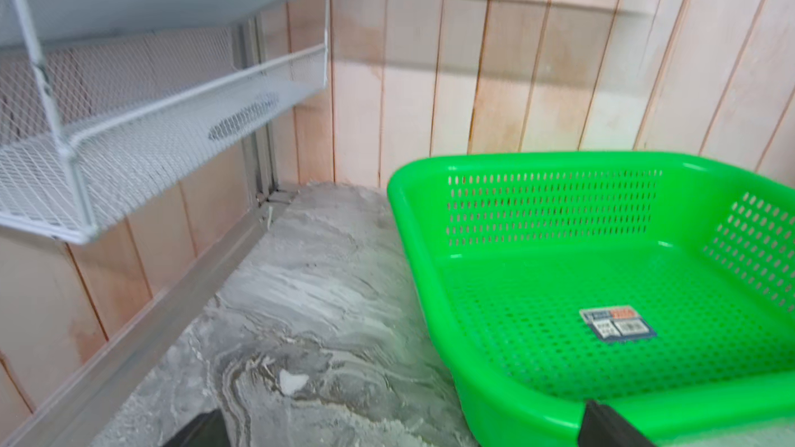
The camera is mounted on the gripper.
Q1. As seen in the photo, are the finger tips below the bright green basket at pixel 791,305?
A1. Yes

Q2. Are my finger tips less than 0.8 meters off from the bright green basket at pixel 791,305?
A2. Yes

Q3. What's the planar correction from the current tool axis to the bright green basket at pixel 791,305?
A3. 0.333 meters to the right, 0.126 meters down

